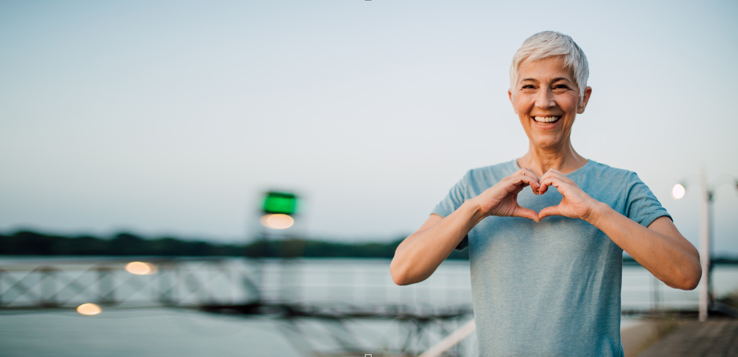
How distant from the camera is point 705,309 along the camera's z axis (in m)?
9.38

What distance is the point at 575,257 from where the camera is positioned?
1030mm

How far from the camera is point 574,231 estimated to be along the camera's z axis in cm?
105

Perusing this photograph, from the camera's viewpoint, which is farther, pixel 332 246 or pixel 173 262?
pixel 332 246

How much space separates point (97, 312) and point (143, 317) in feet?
35.3

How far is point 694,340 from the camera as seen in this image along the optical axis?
21.9 ft

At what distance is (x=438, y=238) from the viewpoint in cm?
103

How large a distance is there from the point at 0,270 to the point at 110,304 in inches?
90.9

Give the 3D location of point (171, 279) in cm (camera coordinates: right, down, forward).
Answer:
(-526, 269, 1080)

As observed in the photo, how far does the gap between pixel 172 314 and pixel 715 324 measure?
1435 centimetres

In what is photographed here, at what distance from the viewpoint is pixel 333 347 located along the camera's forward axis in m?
12.1

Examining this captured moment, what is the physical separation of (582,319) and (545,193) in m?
0.34

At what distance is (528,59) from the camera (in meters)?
1.07

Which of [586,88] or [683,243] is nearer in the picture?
[683,243]

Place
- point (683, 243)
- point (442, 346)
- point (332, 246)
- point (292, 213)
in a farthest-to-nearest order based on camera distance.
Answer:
point (332, 246) > point (292, 213) > point (442, 346) > point (683, 243)

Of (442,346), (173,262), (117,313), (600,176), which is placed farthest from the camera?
(117,313)

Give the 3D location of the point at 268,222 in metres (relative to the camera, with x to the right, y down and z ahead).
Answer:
(-2.28, 1.00, 9.17)

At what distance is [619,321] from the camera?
103 centimetres

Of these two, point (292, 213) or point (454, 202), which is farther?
point (292, 213)

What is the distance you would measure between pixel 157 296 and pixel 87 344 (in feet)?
21.4

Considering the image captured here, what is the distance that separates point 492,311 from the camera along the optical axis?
3.52 ft

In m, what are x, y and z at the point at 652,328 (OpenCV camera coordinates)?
(5.32, 2.80, 7.61)

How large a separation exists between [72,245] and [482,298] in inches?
1666
